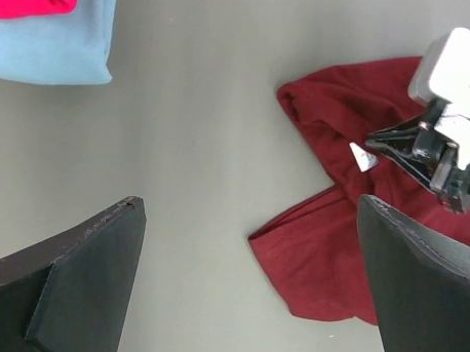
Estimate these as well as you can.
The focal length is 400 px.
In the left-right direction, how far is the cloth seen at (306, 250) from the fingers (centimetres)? Right: 5.4 cm
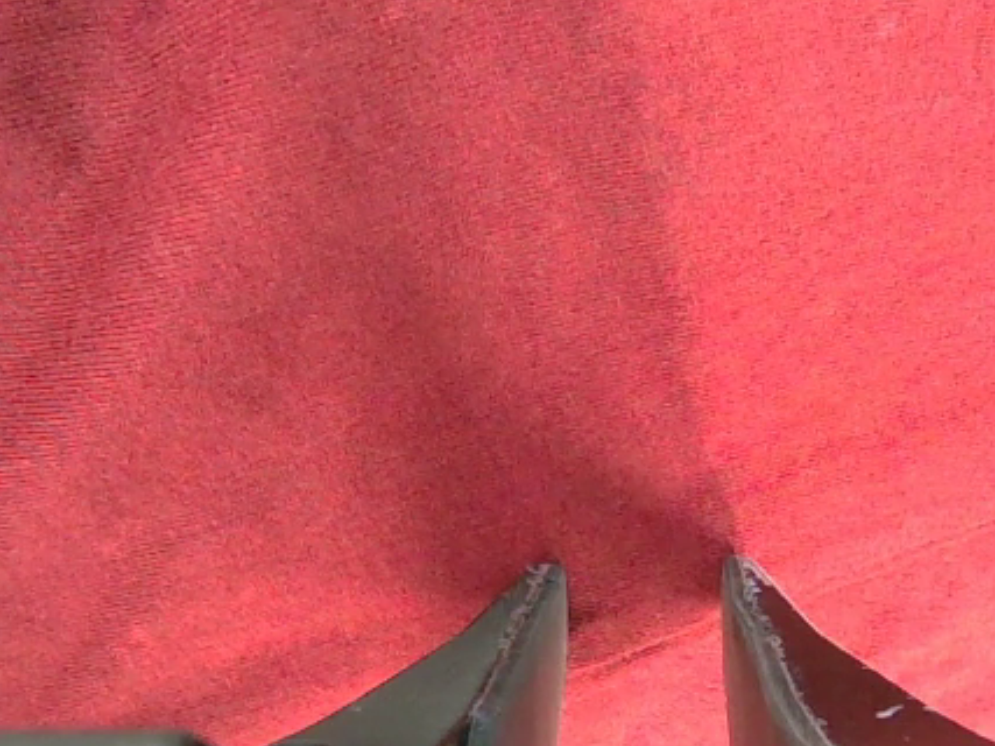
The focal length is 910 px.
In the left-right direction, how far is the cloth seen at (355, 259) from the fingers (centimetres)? Left: 3.8 cm
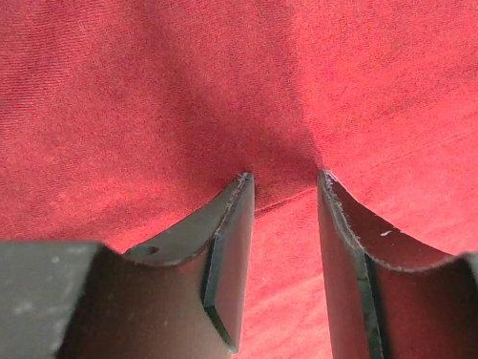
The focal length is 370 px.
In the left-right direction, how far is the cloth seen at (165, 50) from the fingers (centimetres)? Left: 3.8 cm
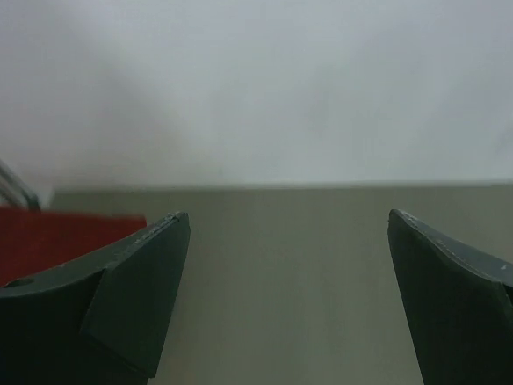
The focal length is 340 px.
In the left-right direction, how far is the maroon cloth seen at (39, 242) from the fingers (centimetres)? Left: 31.3 cm
